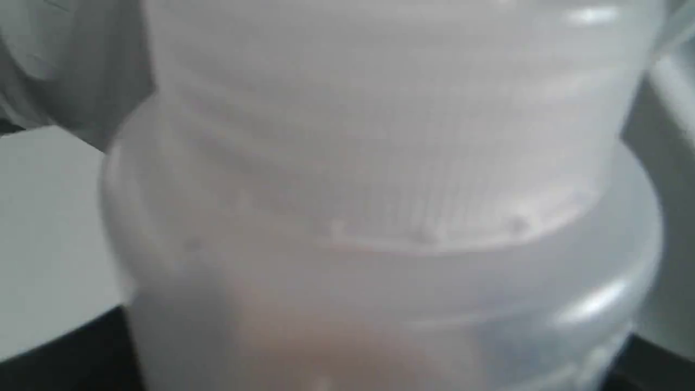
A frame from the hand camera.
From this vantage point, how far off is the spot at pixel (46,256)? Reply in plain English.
Roughly 66.1 cm.
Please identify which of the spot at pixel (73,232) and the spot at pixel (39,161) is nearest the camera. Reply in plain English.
It's the spot at pixel (73,232).
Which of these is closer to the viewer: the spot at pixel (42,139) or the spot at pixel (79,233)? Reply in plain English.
That would be the spot at pixel (79,233).
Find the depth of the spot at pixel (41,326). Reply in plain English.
55.6 cm, roughly.
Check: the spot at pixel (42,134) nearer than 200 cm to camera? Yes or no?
Yes
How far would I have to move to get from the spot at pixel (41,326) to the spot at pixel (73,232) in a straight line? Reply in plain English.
I get 19.4 cm.
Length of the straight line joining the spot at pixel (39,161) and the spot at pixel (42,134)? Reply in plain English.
Roughly 11.7 cm in a straight line.
